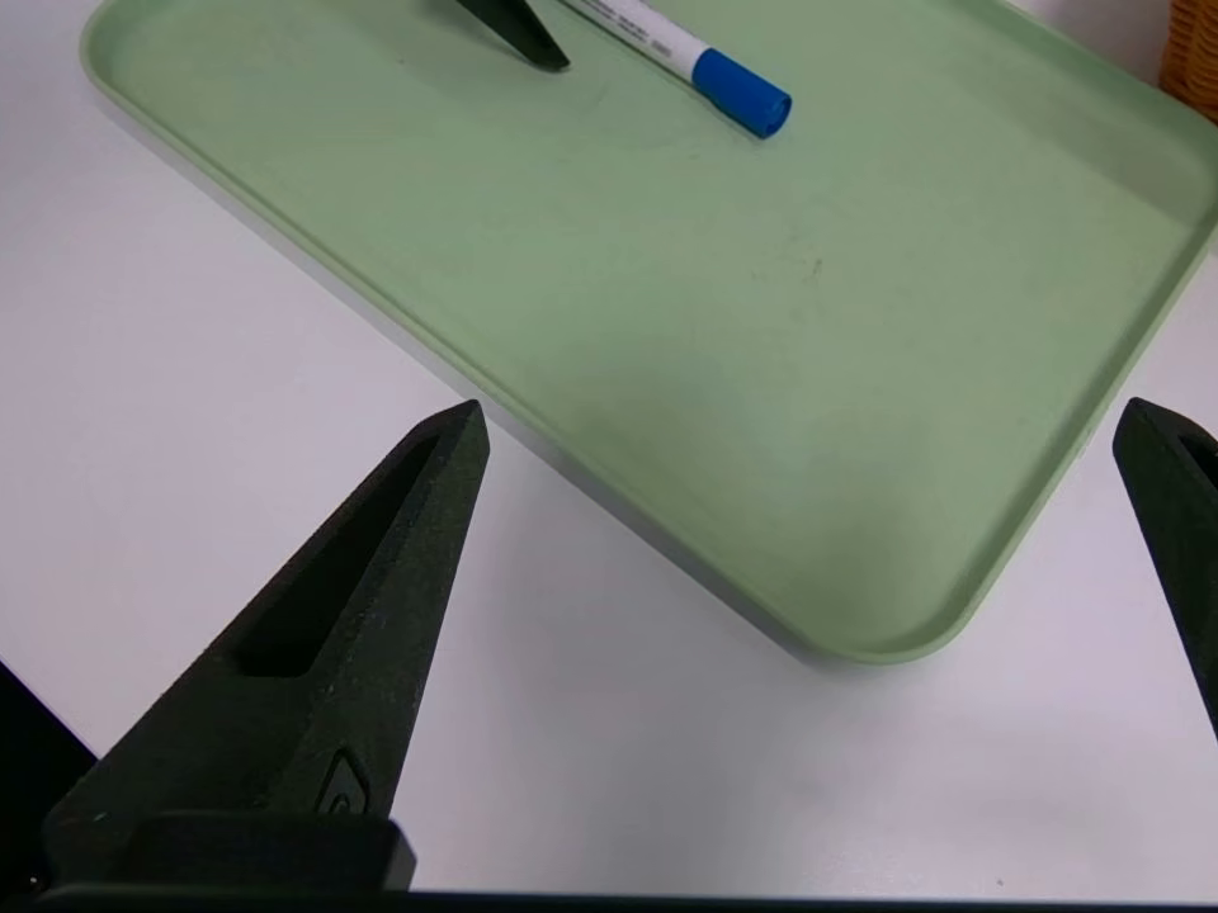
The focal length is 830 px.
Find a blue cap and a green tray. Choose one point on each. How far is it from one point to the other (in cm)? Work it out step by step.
Blue cap: at (746, 97), depth ≈ 30.8 cm
Green tray: at (813, 321), depth ≈ 28.8 cm
Gap across the image ≈ 9.1 cm
Depth gap = 30.8 - 28.8 = 2.0 cm
Straight-line distance = sqrt(gap across the image^2 + depth gap^2) = sqrt(9.1^2 + 2.0^2) = 9.3 cm
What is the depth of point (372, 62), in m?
0.319
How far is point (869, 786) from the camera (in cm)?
23.2
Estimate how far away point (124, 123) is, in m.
0.304
